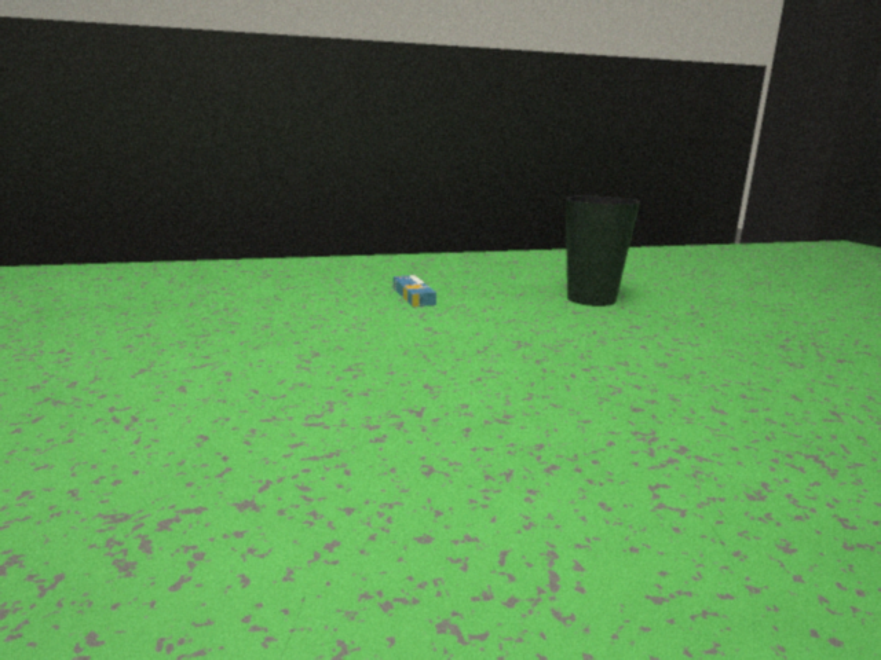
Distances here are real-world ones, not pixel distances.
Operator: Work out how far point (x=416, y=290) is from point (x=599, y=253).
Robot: 18.9 centimeters
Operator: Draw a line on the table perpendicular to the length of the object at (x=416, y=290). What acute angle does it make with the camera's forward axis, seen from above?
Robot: 71°
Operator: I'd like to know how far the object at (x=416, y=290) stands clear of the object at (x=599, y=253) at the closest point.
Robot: 14.5 centimeters
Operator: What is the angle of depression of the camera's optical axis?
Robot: 18°
